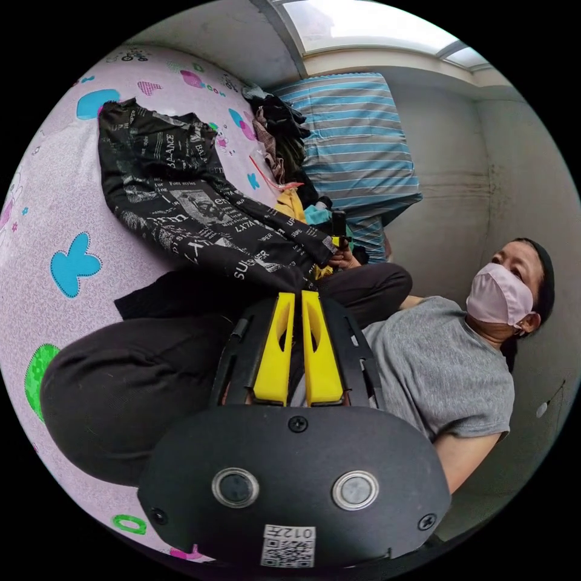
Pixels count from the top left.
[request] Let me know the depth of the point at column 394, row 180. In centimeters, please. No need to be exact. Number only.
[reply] 114
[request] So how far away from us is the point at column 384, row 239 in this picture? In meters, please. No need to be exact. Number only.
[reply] 1.73
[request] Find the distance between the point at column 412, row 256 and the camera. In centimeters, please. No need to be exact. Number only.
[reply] 229
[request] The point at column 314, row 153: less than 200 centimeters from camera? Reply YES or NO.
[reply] YES
